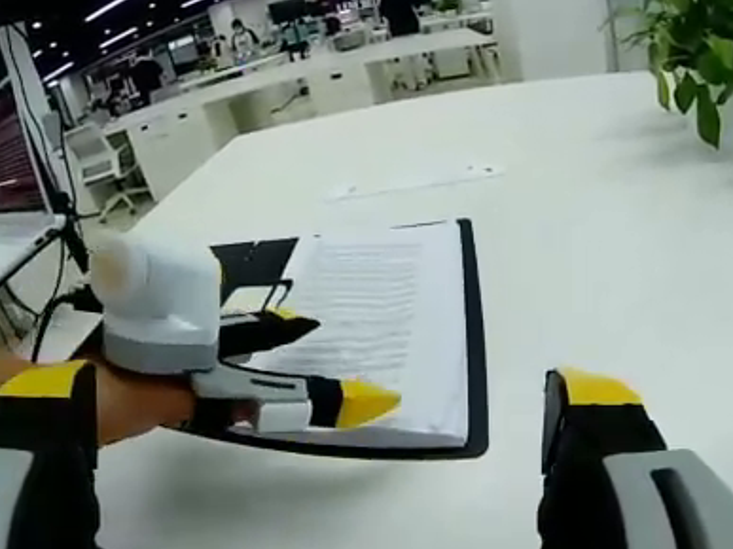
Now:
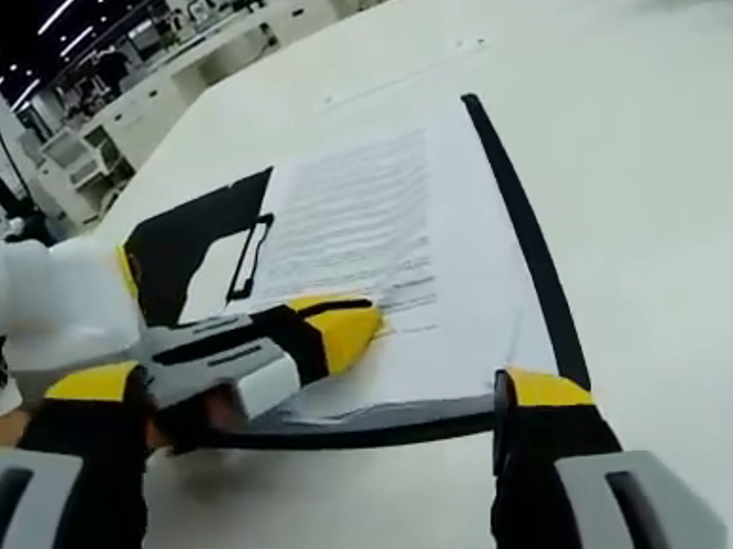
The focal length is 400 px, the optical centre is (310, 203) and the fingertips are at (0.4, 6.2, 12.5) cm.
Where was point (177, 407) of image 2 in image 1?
[212, 401]
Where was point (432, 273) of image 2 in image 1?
[402, 358]
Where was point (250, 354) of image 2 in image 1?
[283, 389]
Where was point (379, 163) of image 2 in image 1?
[382, 261]
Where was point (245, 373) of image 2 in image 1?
[271, 401]
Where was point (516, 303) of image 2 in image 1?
[453, 391]
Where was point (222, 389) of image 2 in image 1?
[250, 403]
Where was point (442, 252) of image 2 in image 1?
[412, 344]
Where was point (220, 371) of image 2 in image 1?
[255, 391]
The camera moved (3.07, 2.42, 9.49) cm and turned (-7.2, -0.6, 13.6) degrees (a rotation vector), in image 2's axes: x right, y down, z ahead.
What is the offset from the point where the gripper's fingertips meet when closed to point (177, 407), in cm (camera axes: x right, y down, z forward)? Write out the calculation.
Same point in image 1: (212, 401)
Lens distortion: too large to triangulate
Depth by eye ≈ 13.6 cm
Right of the camera ≈ -5.2 cm
Down from the camera ≈ 8.0 cm
Offset = (right, down, depth) - fingertips = (-5.2, 8.0, 13.6) - (0.4, 6.2, 12.5) = (-5.6, 1.8, 1.1) cm
Between the fingers? no
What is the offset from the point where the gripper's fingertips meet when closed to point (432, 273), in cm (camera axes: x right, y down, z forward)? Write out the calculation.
Same point in image 1: (402, 358)
Lens distortion: small
With the camera's turn undone = (402, 358) rotated by (7.2, 0.6, -13.6) degrees = (430, 278)
Parallax in y = 278 - 273 = 5 px, too small to triangulate
Depth by eye ≈ 22.1 cm
Right of the camera ≈ 7.0 cm
Down from the camera ≈ 4.1 cm
Offset = (right, down, depth) - fingertips = (7.0, 4.1, 22.1) - (0.4, 6.2, 12.5) = (6.6, -2.1, 9.6) cm
Between the fingers? no
